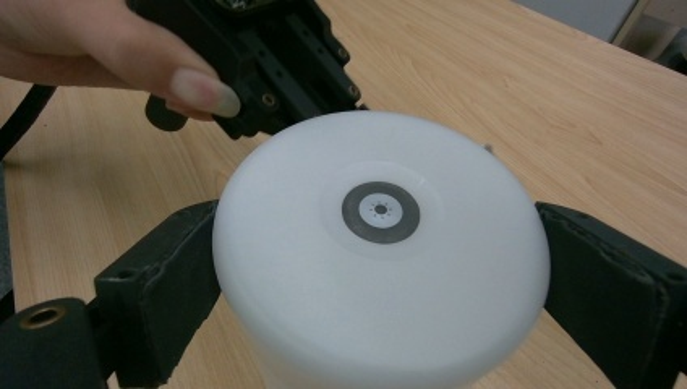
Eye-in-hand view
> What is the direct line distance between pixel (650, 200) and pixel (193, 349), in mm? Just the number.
319
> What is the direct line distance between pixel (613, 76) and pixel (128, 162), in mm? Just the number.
466
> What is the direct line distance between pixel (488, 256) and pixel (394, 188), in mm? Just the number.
25
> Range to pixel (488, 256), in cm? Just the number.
7.2
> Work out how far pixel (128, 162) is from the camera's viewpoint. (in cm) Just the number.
26.2
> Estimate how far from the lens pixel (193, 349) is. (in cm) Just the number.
17.7
